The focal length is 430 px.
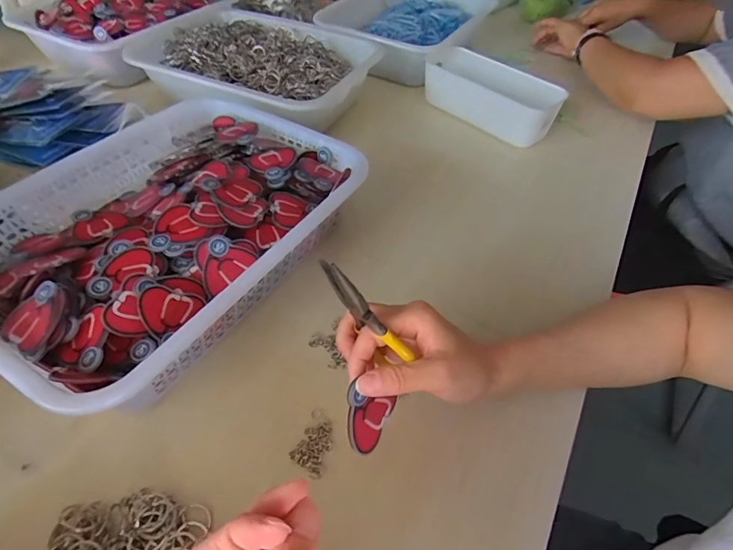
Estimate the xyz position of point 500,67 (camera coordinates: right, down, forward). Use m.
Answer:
(0.205, -0.317, 0.660)

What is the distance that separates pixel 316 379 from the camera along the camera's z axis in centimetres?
37.6

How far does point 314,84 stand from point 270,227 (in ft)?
1.024

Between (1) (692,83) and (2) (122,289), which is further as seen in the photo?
(1) (692,83)

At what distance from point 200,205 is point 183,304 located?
96 mm

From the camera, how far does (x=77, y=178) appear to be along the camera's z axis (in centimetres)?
44.9

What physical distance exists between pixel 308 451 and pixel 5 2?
5.376ft

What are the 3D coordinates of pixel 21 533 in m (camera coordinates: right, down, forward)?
(-0.234, 0.175, 0.292)

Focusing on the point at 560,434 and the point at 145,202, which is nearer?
the point at 560,434

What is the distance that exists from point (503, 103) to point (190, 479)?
587mm

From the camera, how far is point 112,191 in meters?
0.483

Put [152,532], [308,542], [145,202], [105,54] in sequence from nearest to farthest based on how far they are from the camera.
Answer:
1. [308,542]
2. [152,532]
3. [145,202]
4. [105,54]

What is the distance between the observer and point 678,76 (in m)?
0.593

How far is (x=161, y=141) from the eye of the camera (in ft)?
1.676

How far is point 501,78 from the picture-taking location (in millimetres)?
660

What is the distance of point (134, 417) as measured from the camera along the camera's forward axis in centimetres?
34.1

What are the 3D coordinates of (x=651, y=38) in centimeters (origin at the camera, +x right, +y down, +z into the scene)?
(57.5, -47.9, 87.3)

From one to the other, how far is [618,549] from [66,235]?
66.1cm

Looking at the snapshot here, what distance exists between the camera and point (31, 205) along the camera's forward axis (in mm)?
420

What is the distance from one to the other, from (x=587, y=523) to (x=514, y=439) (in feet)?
0.815

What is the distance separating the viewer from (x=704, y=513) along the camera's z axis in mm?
902

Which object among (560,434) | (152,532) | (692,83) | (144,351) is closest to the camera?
(152,532)
